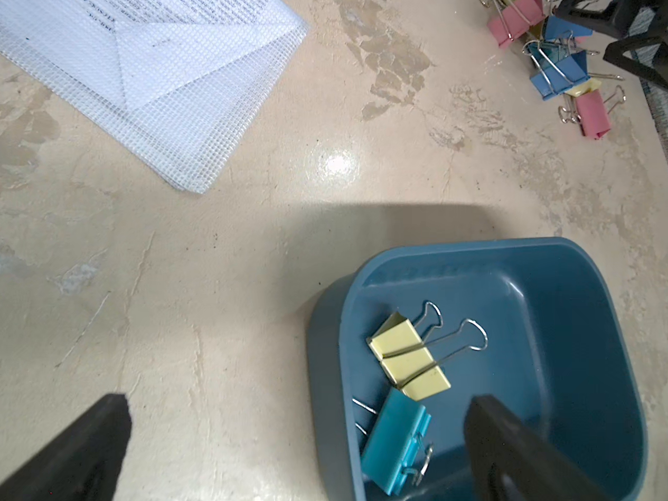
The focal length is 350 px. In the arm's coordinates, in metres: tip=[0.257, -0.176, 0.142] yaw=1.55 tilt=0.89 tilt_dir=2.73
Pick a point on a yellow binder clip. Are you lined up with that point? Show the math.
Yellow binder clip: at (406, 355)
Going straight down, the gripper lands at: (211, 374)
Gap right in the picture ≈ 0.127 m
Gap up in the picture ≈ 0.009 m
Picture right, in the arm's axes = (cos(yaw), sin(yaw)) = (cos(1.55), sin(1.55)) = (0.021, 1.000)
Picture up, in the arm's axes = (-sin(yaw), cos(yaw)) = (-1.000, 0.021)
Move = gap right * picture right + gap up * picture up = 0.127 * (0.021, 1.000) + 0.009 * (-1.000, 0.021) = (-0.006, 0.127) m
Target = tip + move = (0.257, -0.176) + (-0.006, 0.127) = (0.251, -0.049) m
Length of the move = sqrt((-0.006)^2 + 0.127^2) = 0.127 m
Lined up (within 0.02 m)? 0.127 >= 0.02, so no
